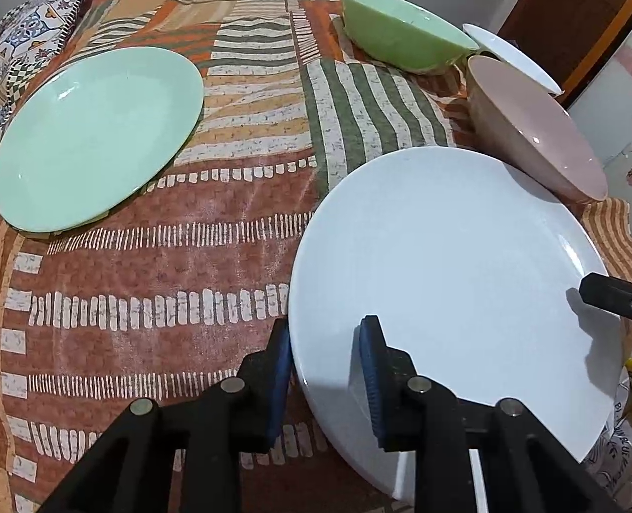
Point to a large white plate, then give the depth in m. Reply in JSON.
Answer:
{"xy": [455, 275], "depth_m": 0.143}

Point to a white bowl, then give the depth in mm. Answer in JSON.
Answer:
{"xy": [510, 55], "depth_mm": 285}

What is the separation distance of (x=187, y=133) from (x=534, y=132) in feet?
0.966

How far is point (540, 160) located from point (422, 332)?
0.417 feet

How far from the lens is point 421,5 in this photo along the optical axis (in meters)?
1.291

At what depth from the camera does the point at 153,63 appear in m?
0.192

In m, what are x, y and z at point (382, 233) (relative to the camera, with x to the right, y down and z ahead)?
(0.031, -0.011, 0.141)

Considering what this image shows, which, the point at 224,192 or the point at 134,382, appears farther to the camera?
the point at 224,192

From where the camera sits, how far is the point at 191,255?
145 millimetres

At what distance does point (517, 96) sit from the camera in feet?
0.696

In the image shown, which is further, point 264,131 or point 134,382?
point 264,131

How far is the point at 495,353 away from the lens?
0.126 m

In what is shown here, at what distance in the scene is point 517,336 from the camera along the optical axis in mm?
131

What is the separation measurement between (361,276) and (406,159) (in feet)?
0.237

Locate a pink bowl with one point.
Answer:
[530,135]

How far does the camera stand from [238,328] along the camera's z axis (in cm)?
13.7

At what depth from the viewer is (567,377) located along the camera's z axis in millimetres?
117

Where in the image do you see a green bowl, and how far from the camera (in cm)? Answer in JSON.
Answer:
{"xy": [405, 35], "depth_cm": 18.5}

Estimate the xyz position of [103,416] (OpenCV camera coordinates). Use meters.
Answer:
(-0.099, 0.075, 0.104)

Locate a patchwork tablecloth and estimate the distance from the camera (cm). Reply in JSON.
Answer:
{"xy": [179, 275], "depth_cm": 14.0}

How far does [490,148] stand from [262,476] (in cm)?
23.1

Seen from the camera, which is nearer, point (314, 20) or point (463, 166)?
point (463, 166)

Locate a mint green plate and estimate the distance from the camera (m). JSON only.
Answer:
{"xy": [94, 140], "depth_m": 0.164}
